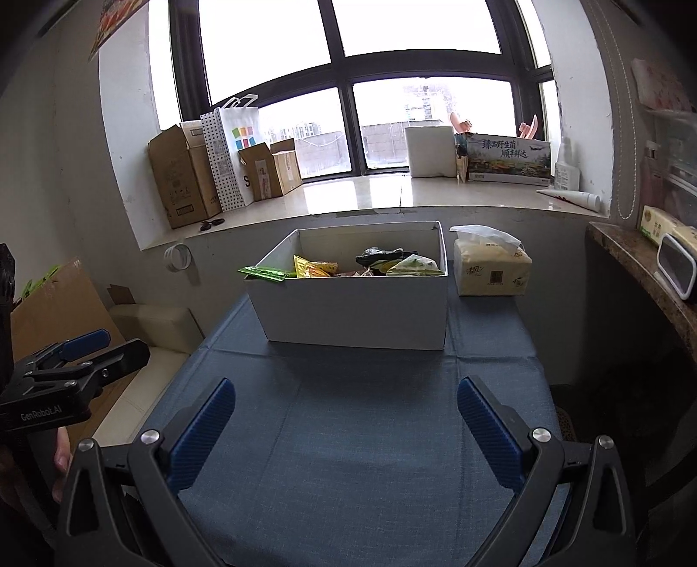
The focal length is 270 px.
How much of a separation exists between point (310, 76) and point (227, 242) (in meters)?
0.789

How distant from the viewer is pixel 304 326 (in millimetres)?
398

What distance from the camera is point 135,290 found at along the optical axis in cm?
92.5

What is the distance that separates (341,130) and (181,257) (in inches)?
30.96

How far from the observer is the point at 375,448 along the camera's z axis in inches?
10.16

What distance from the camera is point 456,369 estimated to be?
1.064 feet

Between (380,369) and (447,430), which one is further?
(380,369)

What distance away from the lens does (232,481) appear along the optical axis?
9.31 inches

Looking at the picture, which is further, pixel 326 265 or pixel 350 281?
pixel 326 265

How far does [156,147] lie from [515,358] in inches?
48.19

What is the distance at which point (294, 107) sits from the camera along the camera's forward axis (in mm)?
909

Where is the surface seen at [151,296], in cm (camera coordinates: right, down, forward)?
(-79.3, -2.4, 90.6)

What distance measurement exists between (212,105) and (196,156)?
1.639ft

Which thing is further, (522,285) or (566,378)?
(566,378)

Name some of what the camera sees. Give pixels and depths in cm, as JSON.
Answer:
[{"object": "yellow packet", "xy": [314, 266], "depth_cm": 45.4}, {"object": "box", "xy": [362, 310], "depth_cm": 35.2}, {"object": "tissue pack", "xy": [492, 271], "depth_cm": 40.6}, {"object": "pale green packet", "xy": [416, 265], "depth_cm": 35.4}]

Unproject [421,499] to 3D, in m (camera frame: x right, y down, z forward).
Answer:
(0.075, 0.189, 0.198)

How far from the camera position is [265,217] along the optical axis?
2.140 ft

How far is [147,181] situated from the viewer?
75.9cm
